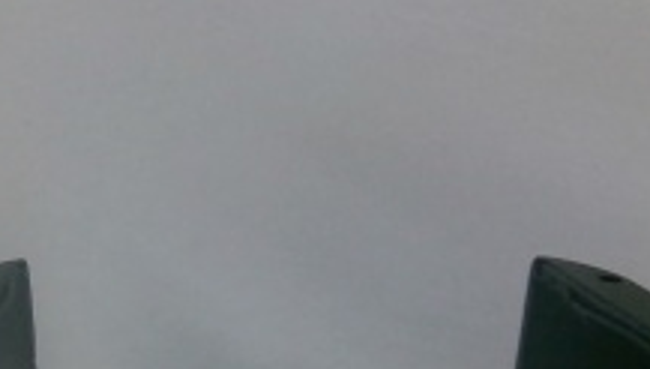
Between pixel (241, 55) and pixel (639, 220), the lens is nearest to pixel (639, 220).
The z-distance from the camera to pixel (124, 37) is 0.205 m.
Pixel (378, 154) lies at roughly 0.178 m from the camera.
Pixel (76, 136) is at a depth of 0.178 m.
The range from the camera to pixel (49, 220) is 0.159 m.
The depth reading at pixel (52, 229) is 0.157 m.
